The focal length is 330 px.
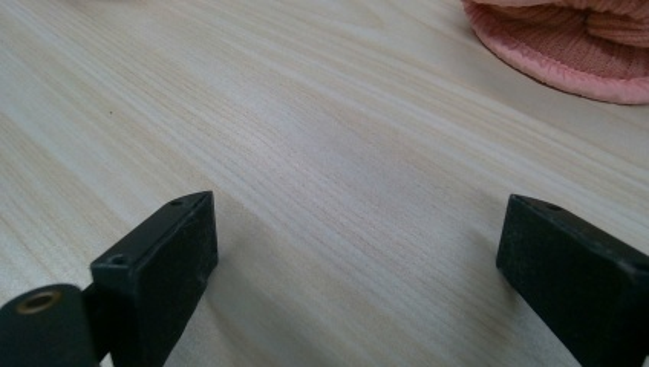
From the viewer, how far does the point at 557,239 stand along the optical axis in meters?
0.068

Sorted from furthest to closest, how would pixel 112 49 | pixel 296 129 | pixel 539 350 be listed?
pixel 112 49 → pixel 296 129 → pixel 539 350

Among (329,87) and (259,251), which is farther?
(329,87)

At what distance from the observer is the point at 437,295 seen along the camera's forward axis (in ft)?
0.316

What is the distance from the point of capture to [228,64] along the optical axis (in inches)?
5.54

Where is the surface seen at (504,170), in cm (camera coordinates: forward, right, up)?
(11.6, 6.3, 0.4)

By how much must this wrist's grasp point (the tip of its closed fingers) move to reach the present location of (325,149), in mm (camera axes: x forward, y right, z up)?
(8, -8, 19)

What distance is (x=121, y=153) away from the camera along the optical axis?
12.0cm

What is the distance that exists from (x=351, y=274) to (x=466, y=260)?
3.5 centimetres

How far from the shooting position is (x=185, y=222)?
0.227ft

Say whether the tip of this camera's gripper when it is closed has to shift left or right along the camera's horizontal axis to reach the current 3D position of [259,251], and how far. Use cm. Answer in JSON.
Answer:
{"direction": "left", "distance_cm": 2.9}

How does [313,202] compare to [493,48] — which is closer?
[313,202]

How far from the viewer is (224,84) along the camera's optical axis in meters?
0.136

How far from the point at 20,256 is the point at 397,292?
4.53 inches

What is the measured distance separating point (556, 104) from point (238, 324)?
0.461 ft

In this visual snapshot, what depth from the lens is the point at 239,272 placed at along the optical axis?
100mm

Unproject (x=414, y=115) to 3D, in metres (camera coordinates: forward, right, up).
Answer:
(0.128, 0.035, 0.026)

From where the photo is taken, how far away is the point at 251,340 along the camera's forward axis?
91 millimetres

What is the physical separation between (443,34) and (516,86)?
0.132ft

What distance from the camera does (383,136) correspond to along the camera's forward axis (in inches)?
4.85

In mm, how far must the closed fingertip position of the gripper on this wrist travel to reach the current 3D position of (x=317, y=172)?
16

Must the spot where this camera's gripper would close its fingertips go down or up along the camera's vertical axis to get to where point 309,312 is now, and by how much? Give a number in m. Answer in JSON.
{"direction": "down", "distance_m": 0.030}

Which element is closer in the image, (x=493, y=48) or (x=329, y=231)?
(x=329, y=231)

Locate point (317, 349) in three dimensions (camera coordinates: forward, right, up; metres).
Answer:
(0.090, -0.002, -0.045)

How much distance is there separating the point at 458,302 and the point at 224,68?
12.4cm

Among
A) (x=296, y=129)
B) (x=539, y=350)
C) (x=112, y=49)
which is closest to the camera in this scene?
(x=539, y=350)

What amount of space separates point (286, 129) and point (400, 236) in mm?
57
